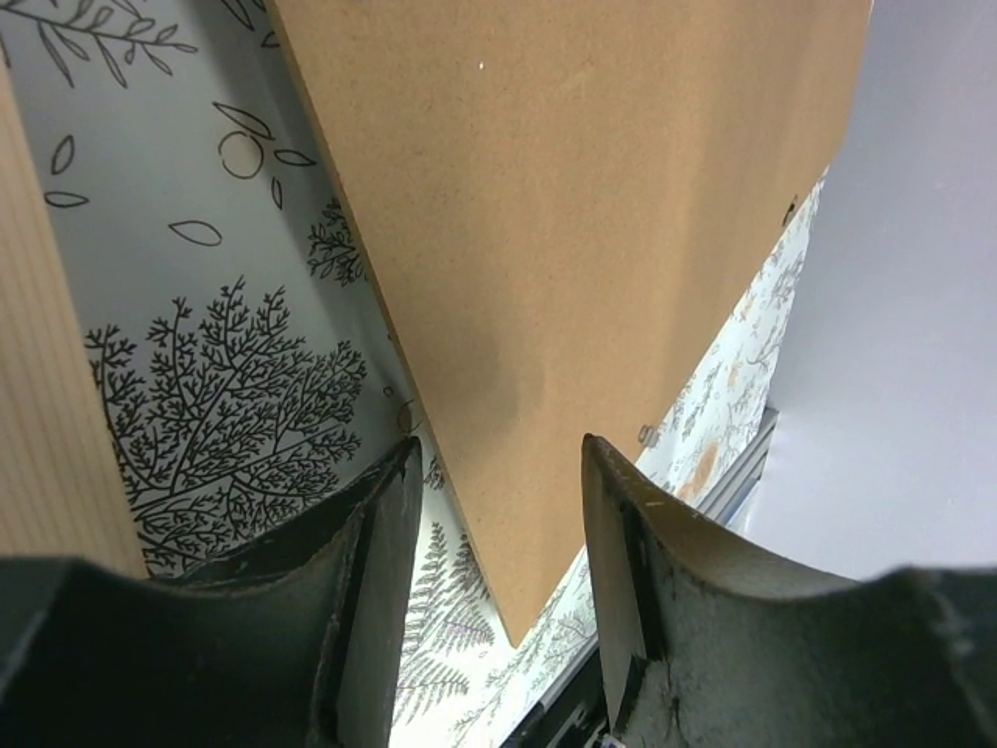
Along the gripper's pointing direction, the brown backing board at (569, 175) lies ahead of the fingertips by 2.4 in.
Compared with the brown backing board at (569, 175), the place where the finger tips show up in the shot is lower.
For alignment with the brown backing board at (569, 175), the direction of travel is right.
